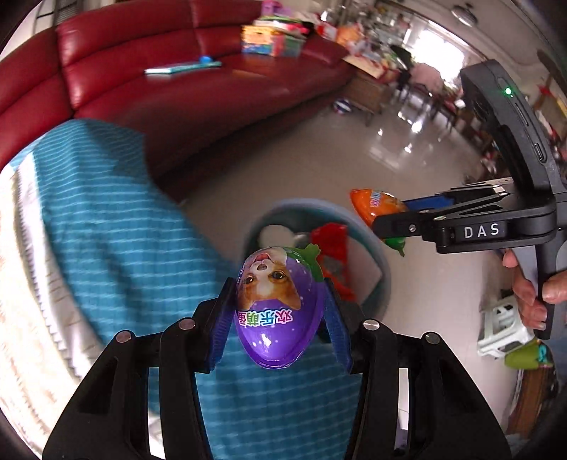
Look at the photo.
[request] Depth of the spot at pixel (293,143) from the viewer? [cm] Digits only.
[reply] 116.7
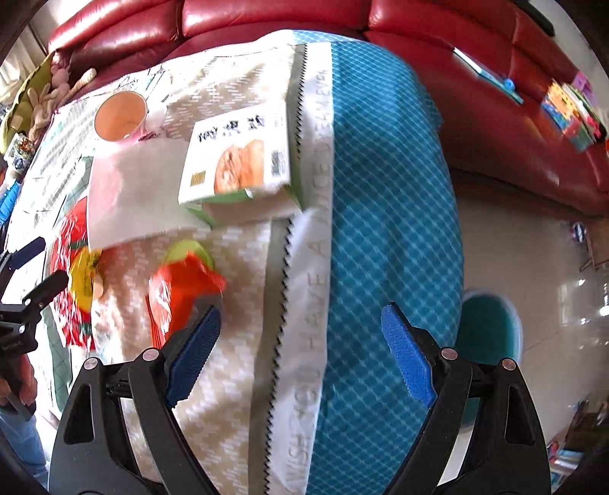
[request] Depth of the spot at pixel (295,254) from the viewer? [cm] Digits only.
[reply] 20.5
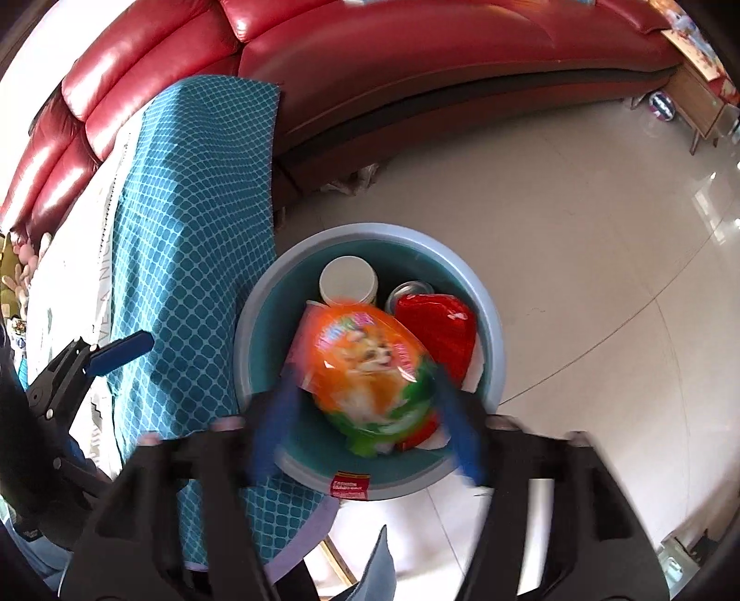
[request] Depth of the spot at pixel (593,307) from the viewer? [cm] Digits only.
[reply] 53.4
